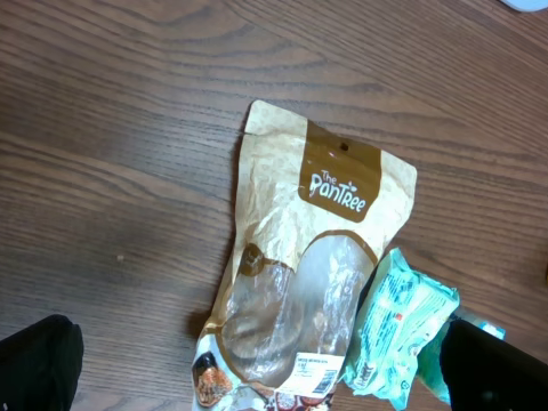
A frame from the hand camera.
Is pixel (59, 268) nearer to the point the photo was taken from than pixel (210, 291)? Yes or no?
Yes.
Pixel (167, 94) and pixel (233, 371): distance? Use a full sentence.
The actual distance between pixel (167, 94) and pixel (233, 371) is close to 196 millimeters.
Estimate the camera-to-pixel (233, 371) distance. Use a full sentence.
From where the picture was taken, pixel (233, 371) is about 255 millimeters away.
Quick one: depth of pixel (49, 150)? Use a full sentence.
The estimated depth of pixel (49, 150) from the camera is 228 millimeters.
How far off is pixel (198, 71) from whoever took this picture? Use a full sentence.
The distance between the lens and pixel (198, 71) is 253 millimeters.
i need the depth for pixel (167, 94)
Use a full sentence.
The distance from the camera to pixel (167, 94) is 248 millimeters.
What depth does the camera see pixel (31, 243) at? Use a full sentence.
The distance from the camera to pixel (31, 243) is 231 millimeters.
